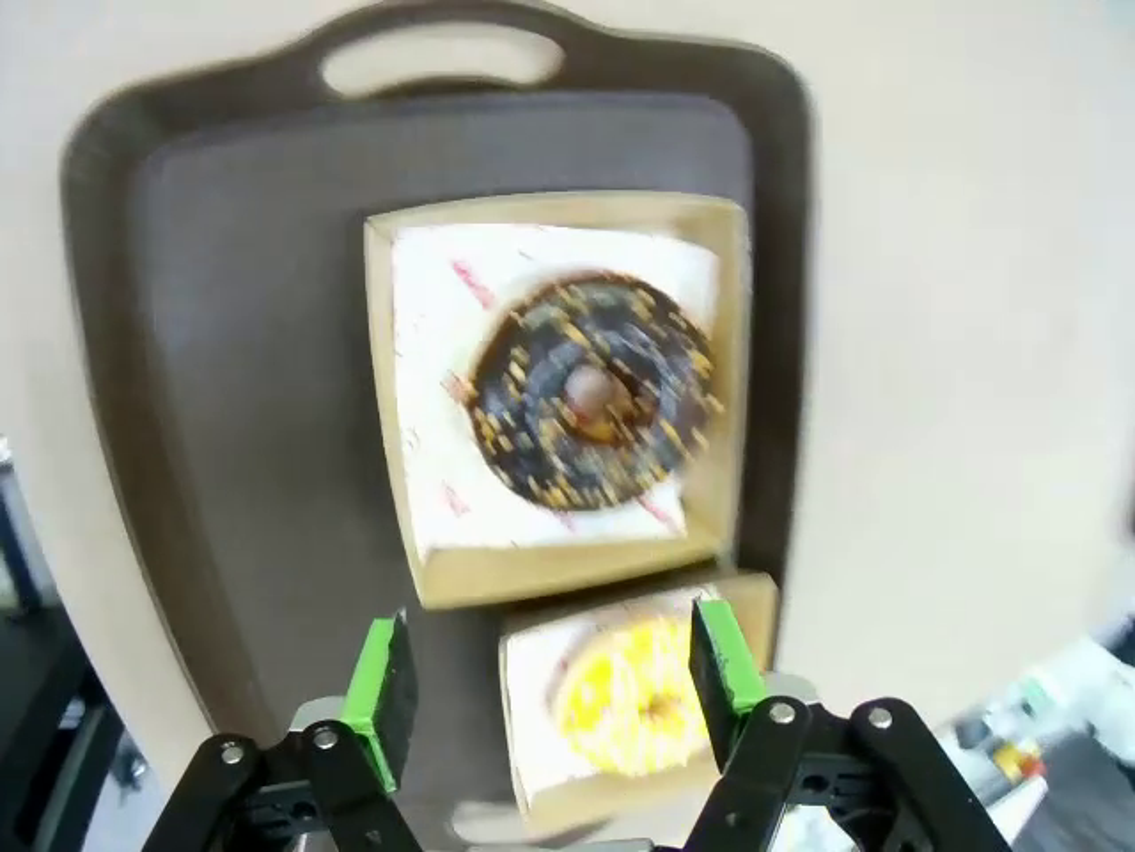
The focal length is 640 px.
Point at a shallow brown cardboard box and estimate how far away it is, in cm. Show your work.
Pixel: (454, 575)
Opposite edges: (550, 194), (586, 586)
Span in the image = √((586 - 550)² + (586 - 194)²) = 394 px
Real span ≈ 15.6 cm
Depth = focal length · real span / span in the image = 640 · 15.6 / 394 = 25.3 cm
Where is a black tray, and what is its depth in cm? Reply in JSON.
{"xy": [222, 187], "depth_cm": 20.4}
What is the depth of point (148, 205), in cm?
19.8
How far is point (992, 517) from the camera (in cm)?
37.4
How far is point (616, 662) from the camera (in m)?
0.281
